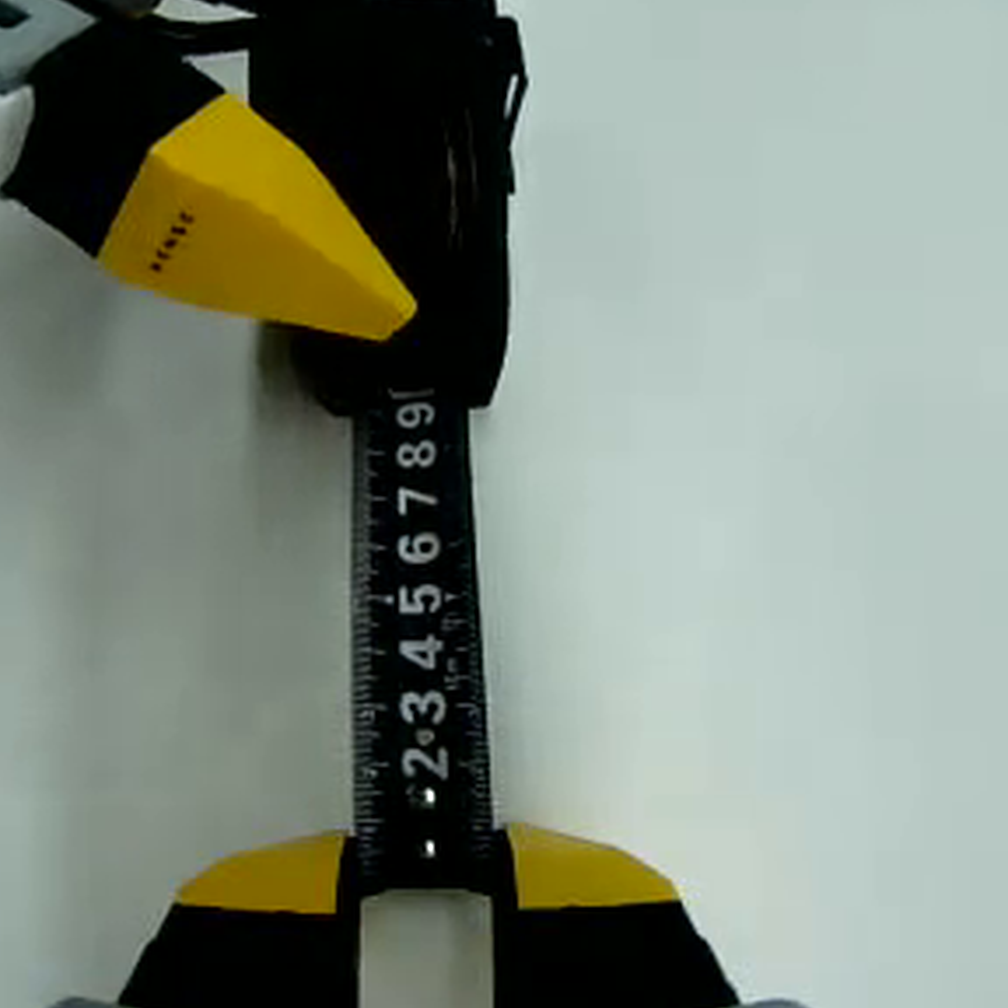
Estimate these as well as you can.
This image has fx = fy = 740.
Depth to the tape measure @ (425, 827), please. Approximately 11 centimetres
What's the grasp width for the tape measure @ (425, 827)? Approximately 2 centimetres
